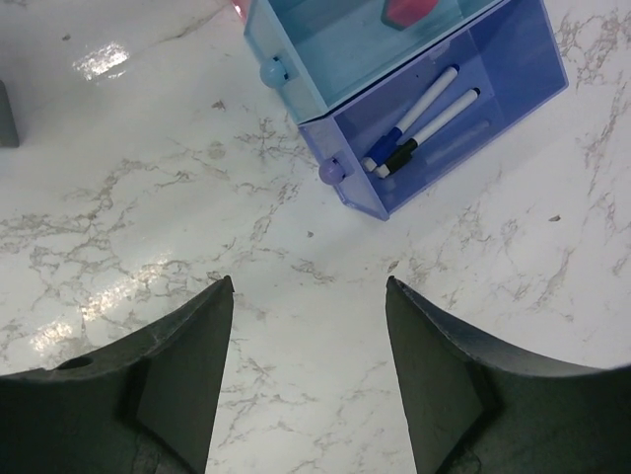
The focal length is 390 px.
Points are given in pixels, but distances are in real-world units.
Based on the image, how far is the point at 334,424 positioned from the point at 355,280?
5.39 inches

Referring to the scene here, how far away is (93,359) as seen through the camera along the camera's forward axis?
0.256 ft

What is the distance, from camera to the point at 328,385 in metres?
0.344

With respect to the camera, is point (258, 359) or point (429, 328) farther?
point (258, 359)

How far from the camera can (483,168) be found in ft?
1.127

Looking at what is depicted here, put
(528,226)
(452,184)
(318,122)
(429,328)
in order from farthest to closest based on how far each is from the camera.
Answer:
(528,226) > (452,184) > (318,122) > (429,328)

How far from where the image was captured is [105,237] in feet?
0.905

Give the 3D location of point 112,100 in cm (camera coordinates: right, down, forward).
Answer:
(-13.7, -9.4, 26.1)

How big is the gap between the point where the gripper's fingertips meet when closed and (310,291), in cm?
17.5

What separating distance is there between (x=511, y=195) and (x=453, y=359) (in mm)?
323

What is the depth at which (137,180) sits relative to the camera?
274 mm

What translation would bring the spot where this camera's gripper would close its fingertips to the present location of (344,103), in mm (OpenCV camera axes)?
(21, -103, 87)

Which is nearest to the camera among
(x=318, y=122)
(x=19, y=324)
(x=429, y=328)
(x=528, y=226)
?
(x=429, y=328)

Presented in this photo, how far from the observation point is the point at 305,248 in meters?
0.315

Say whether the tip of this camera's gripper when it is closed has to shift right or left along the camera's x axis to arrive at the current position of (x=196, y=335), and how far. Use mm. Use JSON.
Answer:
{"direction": "left", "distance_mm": 30}

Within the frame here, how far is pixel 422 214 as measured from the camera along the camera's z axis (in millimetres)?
336

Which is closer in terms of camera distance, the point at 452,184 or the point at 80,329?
the point at 80,329

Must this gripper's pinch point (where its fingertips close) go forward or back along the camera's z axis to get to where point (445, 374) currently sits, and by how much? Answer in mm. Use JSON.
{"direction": "back", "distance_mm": 64}

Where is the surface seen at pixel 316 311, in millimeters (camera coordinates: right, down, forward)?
(3, 62, 328)

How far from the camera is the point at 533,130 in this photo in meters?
0.350

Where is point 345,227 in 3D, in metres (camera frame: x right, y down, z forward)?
(0.026, -0.008, 0.320)

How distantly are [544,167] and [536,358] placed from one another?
13.52 inches

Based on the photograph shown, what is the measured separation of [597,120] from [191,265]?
0.396 m

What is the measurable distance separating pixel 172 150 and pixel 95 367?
230 mm

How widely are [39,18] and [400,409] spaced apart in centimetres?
41.8

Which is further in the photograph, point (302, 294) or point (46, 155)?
point (302, 294)

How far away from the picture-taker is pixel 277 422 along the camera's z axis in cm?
33.8
